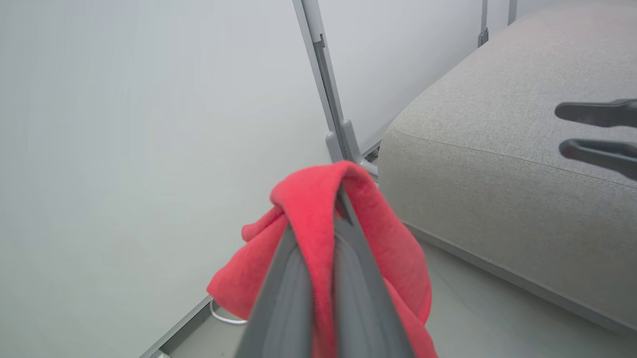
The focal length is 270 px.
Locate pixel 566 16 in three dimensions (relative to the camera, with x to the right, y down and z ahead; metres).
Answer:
(0.696, -0.455, 0.662)

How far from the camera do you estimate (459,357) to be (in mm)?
489

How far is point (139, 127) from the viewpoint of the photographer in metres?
0.48

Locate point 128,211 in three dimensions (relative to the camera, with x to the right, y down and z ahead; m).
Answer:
(-0.355, 0.061, 0.506)

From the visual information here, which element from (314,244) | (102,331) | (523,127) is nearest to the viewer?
(314,244)

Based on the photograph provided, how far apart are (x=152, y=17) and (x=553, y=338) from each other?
35.83 inches

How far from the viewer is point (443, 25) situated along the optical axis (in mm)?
1045

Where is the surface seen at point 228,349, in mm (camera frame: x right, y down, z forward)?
(-205, 390, 621)

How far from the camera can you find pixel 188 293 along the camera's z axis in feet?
2.10

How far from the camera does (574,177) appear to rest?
0.32m

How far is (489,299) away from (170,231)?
0.69 meters

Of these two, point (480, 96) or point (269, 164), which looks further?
point (269, 164)

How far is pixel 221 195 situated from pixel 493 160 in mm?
546

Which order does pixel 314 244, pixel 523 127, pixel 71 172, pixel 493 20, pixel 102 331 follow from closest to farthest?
pixel 314 244 → pixel 523 127 → pixel 71 172 → pixel 102 331 → pixel 493 20

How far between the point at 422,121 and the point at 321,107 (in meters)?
0.33

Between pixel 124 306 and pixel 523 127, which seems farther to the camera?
pixel 124 306

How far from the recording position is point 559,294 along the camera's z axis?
15.59 inches

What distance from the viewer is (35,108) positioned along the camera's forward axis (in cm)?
37.9

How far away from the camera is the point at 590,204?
0.31 meters

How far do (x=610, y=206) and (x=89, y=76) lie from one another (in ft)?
2.46

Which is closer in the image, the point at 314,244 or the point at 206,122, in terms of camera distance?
the point at 314,244

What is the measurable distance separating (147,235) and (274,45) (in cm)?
48.8

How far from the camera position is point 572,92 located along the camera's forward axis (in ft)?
1.29
